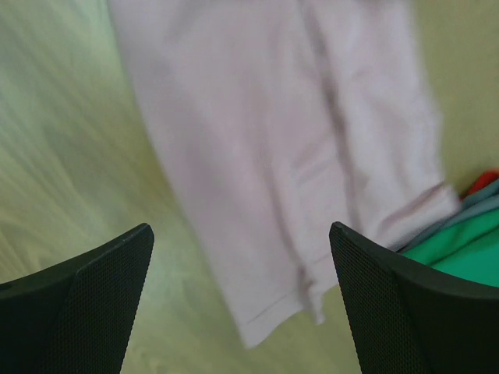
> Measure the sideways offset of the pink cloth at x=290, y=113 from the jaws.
Right 1.5 inches.
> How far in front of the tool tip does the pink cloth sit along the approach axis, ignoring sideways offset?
5.1 inches.
